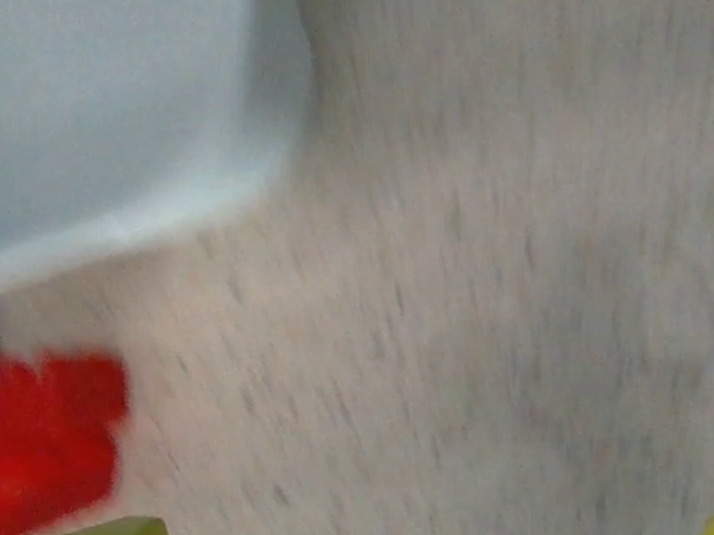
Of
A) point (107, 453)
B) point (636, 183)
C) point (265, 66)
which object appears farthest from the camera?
point (107, 453)

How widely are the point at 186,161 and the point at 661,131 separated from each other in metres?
0.144

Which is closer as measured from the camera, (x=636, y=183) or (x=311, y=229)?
(x=636, y=183)

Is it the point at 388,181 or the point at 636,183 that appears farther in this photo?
the point at 388,181

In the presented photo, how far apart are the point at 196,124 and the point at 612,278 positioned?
136 millimetres

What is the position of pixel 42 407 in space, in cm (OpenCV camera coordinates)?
(-9.3, 4.2, 20.2)

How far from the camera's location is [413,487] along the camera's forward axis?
7.68 inches

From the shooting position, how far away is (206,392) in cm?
21.8

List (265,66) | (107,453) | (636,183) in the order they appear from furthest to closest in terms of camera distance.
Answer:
(107,453) > (636,183) > (265,66)

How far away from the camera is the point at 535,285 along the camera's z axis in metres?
0.184

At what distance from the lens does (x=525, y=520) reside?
18.4 cm

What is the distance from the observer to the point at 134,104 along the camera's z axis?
22.4 cm

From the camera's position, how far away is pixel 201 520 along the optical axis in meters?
0.219

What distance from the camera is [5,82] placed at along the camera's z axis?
23.9 centimetres

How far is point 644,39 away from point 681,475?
0.396 ft

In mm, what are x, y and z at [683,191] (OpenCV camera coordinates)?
(88, -21, 171)

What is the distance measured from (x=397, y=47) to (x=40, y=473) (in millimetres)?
165

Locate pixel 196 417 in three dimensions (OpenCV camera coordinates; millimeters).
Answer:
(-53, 50, 220)

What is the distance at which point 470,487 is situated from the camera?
0.621ft

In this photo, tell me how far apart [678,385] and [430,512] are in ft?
0.267

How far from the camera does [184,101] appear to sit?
0.217m

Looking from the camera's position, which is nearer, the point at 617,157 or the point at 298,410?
the point at 617,157

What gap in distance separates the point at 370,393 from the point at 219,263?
65 mm
